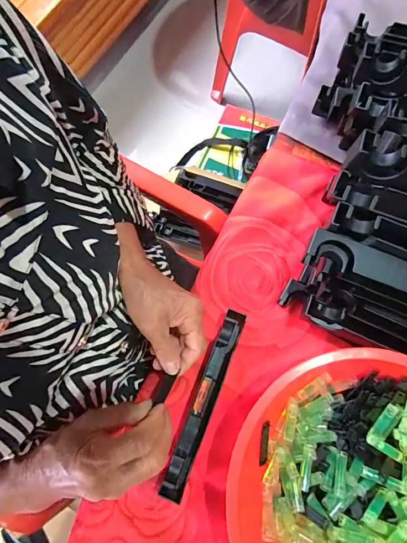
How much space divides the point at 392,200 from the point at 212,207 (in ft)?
0.786

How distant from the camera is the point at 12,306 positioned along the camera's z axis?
0.663 ft

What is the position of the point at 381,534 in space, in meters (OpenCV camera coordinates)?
(0.161, 0.237, 0.307)

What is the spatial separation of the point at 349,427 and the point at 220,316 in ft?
0.569

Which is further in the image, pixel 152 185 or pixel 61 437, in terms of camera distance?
pixel 152 185

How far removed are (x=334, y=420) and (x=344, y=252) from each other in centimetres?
17.1

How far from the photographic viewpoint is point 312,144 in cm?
46.0

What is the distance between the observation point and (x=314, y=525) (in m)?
0.319

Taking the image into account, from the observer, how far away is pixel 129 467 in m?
0.270

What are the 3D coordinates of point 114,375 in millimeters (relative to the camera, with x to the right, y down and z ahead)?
(-93, 108, 355)

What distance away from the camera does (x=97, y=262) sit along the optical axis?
260 millimetres

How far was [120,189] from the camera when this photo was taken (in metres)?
0.362

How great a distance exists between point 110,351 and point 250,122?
0.859 metres

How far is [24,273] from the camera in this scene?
210mm

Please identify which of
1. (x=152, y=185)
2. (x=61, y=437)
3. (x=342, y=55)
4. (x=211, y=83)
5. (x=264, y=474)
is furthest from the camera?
(x=211, y=83)

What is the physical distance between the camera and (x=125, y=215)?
0.349m

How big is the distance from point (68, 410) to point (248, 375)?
0.635 feet

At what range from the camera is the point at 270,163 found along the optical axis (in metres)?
0.450

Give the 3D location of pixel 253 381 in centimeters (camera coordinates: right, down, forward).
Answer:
(5.6, 12.3, 38.1)

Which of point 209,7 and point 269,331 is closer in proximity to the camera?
point 269,331

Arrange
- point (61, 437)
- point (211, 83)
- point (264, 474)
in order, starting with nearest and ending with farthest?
point (61, 437), point (264, 474), point (211, 83)

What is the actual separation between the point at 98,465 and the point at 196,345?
124 mm
